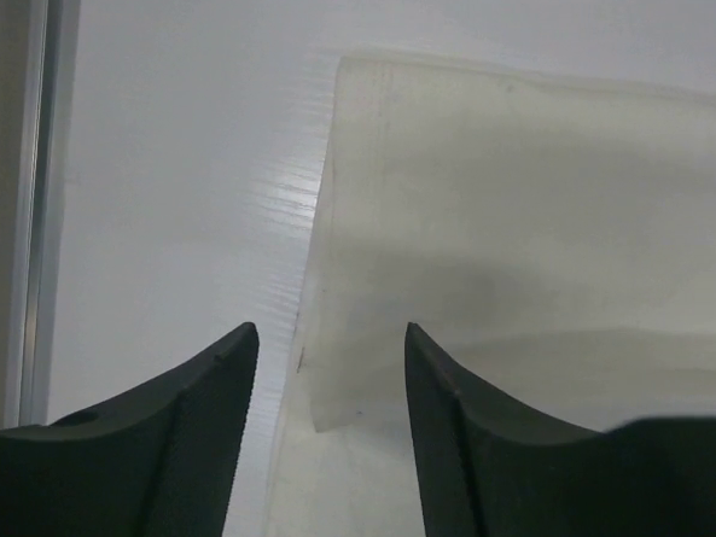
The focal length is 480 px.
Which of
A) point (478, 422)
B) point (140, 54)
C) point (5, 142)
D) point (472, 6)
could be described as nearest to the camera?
point (478, 422)

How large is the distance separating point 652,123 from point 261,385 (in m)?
0.195

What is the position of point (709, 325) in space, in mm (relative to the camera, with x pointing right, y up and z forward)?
(136, -22, 184)

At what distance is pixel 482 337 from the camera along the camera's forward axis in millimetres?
200

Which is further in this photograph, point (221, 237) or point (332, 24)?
point (221, 237)

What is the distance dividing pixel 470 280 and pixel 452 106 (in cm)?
7.0

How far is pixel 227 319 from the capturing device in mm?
220

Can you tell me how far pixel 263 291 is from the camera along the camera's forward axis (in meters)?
0.215

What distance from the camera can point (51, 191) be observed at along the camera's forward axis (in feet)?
0.779

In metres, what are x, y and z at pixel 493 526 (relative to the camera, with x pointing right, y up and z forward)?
(0.018, -0.035, 0.063)

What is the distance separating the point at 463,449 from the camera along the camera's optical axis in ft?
0.240

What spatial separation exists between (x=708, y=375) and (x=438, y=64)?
0.162 metres

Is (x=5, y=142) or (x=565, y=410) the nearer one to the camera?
(x=565, y=410)

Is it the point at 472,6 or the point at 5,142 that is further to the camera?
the point at 5,142

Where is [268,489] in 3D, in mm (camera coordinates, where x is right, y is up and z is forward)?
(-44, -108, 227)

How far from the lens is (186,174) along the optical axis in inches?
8.46

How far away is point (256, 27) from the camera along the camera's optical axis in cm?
20.1

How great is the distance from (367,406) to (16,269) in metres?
0.209

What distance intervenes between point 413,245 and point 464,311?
0.115ft

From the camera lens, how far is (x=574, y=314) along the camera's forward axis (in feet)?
0.630

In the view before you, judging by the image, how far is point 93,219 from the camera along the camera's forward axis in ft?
0.744

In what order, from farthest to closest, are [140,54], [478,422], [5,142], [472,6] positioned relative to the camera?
[5,142]
[140,54]
[472,6]
[478,422]

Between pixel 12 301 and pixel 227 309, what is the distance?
5.51 inches
